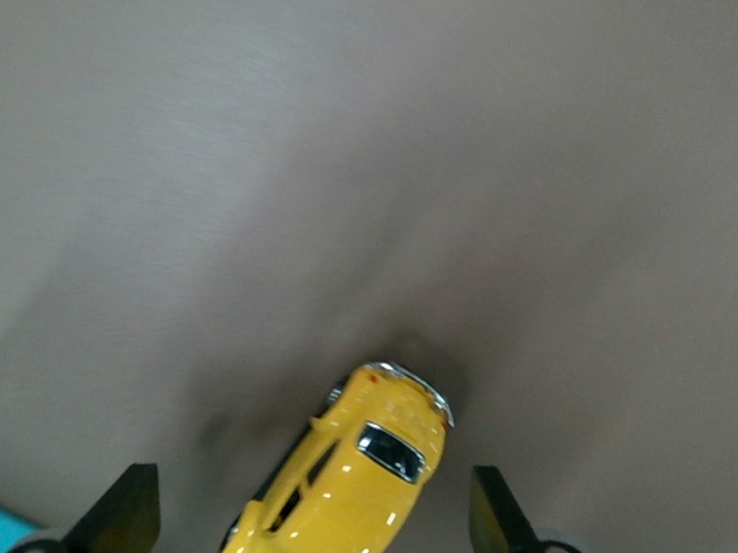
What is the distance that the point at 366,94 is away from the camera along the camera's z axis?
180mm

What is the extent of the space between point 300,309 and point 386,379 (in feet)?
0.132

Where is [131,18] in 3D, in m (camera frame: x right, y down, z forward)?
(-0.077, -0.084, 0.168)

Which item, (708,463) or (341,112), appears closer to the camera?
(341,112)

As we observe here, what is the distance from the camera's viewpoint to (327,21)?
0.175 metres

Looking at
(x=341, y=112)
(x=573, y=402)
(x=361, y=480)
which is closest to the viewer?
(x=361, y=480)

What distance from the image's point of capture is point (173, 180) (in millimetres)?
177

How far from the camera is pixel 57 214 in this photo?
0.175 m

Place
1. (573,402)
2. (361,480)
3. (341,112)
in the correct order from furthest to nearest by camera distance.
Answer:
(573,402), (341,112), (361,480)

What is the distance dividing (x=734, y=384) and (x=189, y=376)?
213 millimetres

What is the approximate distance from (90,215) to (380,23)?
118 mm

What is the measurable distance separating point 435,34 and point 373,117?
35 mm

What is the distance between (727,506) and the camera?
224 millimetres

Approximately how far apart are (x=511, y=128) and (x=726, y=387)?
13.6cm

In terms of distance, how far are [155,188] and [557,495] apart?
0.634 feet

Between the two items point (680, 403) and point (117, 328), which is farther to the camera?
point (680, 403)

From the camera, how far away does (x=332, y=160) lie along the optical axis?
182 millimetres

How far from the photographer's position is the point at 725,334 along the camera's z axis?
210 mm

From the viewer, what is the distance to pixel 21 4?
0.163 metres

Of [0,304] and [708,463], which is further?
[708,463]

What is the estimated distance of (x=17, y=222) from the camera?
0.570ft

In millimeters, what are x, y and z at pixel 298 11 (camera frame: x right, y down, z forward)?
(-23, -88, 173)

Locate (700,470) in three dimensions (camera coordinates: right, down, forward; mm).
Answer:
(136, 80, 219)
